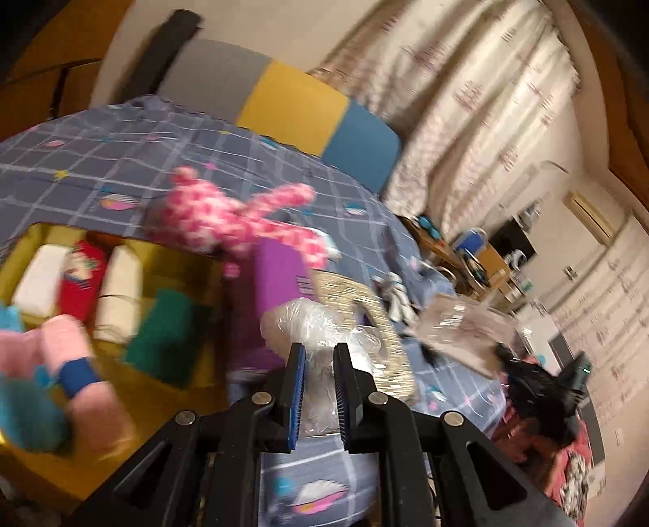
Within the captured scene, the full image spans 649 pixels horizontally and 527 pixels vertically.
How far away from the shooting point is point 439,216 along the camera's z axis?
4.079 ft

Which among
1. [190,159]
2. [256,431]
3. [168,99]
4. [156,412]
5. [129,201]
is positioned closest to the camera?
[256,431]

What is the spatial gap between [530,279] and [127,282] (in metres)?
3.408

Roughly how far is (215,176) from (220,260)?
1.141ft

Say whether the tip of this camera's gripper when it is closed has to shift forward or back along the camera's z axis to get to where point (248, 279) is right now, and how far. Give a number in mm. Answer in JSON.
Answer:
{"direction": "forward", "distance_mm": 82}

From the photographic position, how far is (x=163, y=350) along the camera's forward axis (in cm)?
19.2

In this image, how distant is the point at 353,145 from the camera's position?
38.46 inches

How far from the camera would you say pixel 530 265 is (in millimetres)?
2173

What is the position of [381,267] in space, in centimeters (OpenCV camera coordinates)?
(17.2, -4.4, 66.8)

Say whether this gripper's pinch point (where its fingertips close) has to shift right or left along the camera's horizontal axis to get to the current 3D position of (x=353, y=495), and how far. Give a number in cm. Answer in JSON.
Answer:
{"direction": "right", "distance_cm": 4.1}

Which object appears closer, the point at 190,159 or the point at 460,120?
the point at 190,159

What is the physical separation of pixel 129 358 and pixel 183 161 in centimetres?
48.1

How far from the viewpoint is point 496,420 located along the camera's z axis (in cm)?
50.8

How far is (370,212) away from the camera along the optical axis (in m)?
0.789

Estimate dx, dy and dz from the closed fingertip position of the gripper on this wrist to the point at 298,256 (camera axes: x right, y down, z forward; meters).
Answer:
(-0.020, -0.061, 0.120)

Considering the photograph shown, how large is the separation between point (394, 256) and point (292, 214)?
13.13 inches

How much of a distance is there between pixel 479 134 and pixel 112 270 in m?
1.562

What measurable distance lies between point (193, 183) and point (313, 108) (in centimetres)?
82.8

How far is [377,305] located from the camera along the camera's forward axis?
0.987ft

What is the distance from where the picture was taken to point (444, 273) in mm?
1336

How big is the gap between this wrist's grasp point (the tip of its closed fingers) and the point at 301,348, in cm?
2.5

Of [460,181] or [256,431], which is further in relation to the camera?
[460,181]

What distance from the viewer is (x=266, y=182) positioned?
627 millimetres

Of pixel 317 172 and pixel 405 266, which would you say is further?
pixel 317 172

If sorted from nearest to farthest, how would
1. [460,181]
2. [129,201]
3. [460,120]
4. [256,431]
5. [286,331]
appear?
[256,431]
[286,331]
[129,201]
[460,120]
[460,181]

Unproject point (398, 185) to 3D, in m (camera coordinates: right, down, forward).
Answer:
(0.413, -0.504, 1.168)

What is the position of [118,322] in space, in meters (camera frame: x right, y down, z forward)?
(-0.184, 0.036, 0.172)
